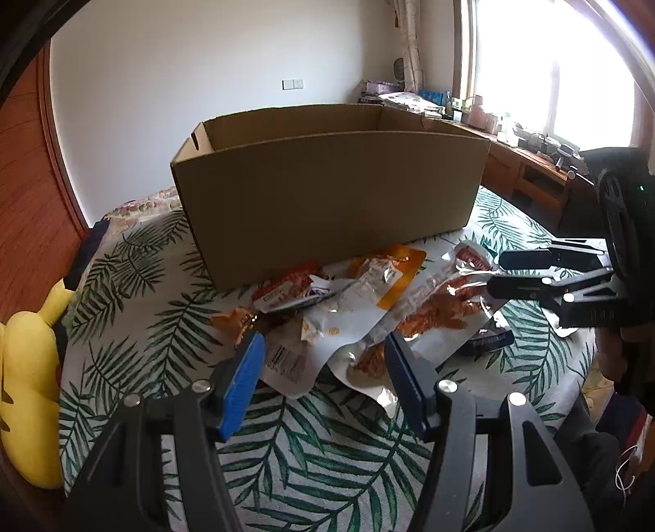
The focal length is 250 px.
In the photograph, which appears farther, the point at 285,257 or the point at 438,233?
the point at 438,233

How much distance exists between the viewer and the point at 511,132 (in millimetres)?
974

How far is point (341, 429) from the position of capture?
0.427 ft

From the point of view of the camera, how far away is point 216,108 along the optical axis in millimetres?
1456

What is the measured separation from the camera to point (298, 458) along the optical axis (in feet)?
0.380

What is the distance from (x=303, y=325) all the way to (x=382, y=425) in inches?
3.18

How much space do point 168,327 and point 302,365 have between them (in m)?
0.129

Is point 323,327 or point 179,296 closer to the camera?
point 323,327

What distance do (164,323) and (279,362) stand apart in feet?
0.396

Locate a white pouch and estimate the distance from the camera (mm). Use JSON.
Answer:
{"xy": [340, 327], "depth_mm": 154}

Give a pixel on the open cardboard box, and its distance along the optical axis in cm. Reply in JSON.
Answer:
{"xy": [328, 184], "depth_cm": 17.8}

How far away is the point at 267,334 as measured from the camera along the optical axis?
157 millimetres

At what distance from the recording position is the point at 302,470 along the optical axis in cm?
11.0

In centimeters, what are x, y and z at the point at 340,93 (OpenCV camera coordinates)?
(12.7, -154.3, 177.1)

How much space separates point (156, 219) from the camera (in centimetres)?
31.7

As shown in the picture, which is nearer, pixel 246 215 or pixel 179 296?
pixel 246 215

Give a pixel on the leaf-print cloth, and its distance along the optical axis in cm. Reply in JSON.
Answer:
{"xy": [164, 327], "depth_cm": 18.0}

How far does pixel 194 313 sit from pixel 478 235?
33.5 centimetres

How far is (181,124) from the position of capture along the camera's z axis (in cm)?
140.0

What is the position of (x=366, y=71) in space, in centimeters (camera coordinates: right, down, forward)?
(36.2, -178.4, 169.6)
